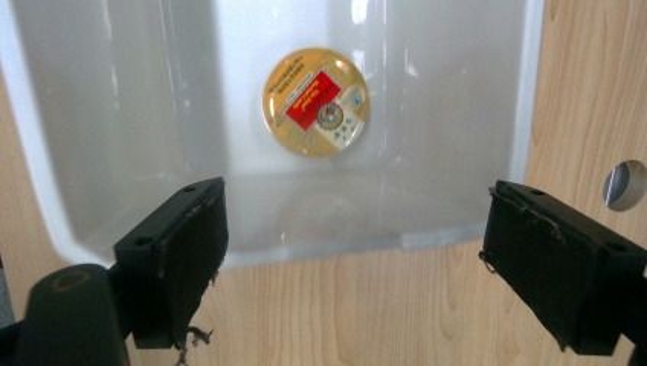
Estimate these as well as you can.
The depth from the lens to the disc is 21.7 centimeters.
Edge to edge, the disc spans 7.0 centimeters.
